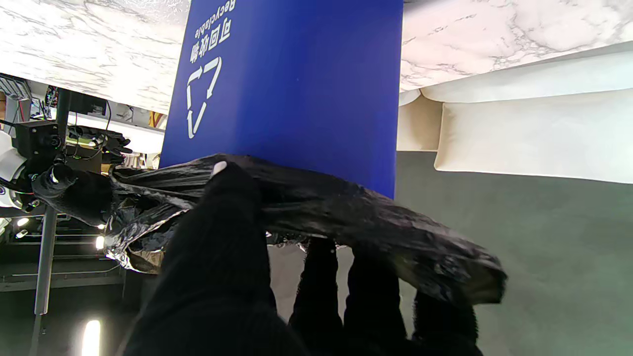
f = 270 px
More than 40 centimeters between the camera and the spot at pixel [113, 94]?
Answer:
yes
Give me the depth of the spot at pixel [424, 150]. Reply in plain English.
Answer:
Estimated at 60.4 centimeters.
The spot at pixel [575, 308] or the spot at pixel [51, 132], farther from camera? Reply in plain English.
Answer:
The spot at pixel [575, 308] is more distant.
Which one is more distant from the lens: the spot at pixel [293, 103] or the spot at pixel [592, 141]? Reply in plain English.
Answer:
It would be the spot at pixel [592, 141].
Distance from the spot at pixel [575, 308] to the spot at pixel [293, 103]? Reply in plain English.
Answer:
About 51.7 centimeters apart.
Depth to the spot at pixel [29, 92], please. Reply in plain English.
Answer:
Its depth is about 108.3 centimeters.
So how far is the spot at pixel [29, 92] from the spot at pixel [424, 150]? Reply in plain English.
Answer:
I get 151.3 centimeters.
